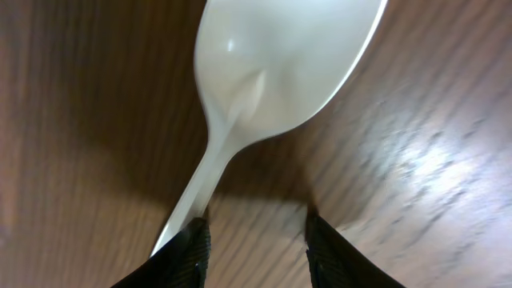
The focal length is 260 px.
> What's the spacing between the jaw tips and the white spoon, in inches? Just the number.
2.6
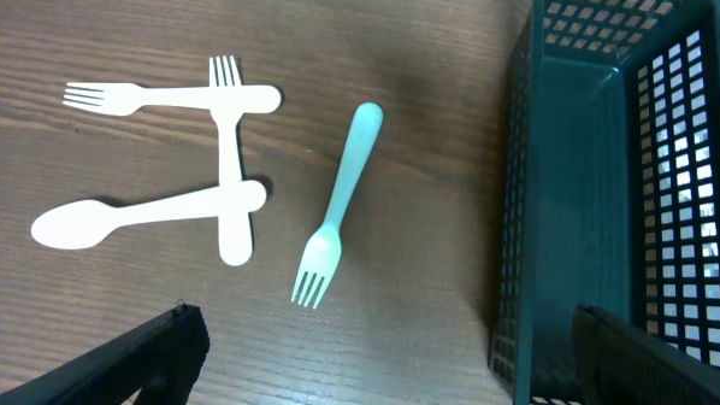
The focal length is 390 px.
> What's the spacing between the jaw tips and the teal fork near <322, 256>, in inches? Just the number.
7.5
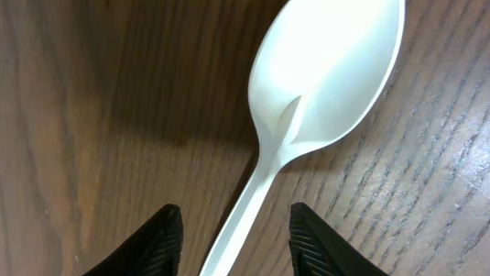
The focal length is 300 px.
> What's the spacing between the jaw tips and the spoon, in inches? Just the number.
2.4
